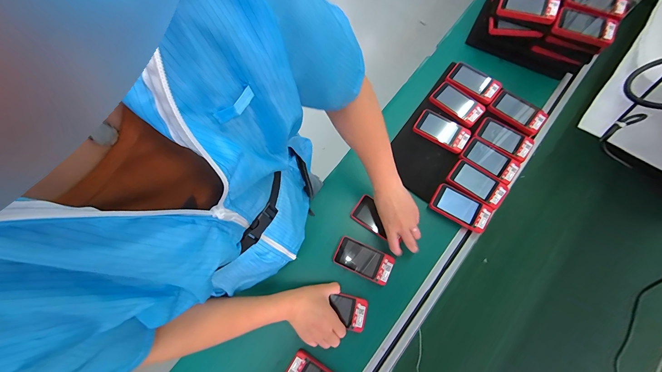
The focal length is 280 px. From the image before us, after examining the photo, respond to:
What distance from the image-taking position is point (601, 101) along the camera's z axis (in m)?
0.57

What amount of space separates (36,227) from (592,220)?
906 mm

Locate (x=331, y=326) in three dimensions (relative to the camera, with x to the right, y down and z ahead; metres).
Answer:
(0.000, 0.260, 0.517)

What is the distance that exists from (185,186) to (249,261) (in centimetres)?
18.0

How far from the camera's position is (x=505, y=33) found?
67.1 cm

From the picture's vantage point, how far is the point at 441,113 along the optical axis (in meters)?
0.67

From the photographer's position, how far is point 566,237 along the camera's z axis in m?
0.68

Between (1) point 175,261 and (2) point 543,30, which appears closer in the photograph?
(1) point 175,261

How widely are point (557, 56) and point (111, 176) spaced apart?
90.4cm

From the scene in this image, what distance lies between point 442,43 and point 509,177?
16.71 inches

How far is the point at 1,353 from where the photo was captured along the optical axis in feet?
0.56

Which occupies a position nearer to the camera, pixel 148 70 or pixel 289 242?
pixel 148 70

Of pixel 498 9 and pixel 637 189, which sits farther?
pixel 498 9

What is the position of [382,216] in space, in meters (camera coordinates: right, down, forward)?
(0.100, 0.060, 0.543)

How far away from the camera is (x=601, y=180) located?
0.61 metres

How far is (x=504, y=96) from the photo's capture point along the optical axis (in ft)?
2.19

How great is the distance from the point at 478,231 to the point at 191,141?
0.60 meters

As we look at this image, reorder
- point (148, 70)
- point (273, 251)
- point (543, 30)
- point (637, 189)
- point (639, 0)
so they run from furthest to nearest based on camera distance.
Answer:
1. point (639, 0)
2. point (543, 30)
3. point (637, 189)
4. point (273, 251)
5. point (148, 70)

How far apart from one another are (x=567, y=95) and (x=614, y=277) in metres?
0.45

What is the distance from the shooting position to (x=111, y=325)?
23.0 centimetres

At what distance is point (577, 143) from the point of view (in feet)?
2.06

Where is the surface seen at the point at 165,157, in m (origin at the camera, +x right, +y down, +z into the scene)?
(-0.134, -0.023, 0.226)

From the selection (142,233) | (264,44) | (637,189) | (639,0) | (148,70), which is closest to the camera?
(148,70)
